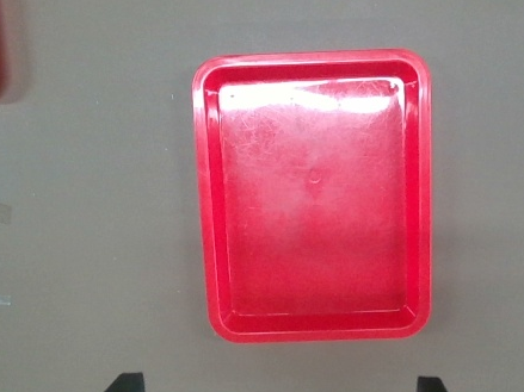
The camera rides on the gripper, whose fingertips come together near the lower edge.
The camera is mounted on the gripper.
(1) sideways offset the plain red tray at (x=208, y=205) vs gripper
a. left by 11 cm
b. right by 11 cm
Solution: a
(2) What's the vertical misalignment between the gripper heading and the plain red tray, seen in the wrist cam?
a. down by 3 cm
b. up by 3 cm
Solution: b
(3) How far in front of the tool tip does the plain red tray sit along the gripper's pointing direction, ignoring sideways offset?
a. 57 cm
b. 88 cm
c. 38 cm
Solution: c
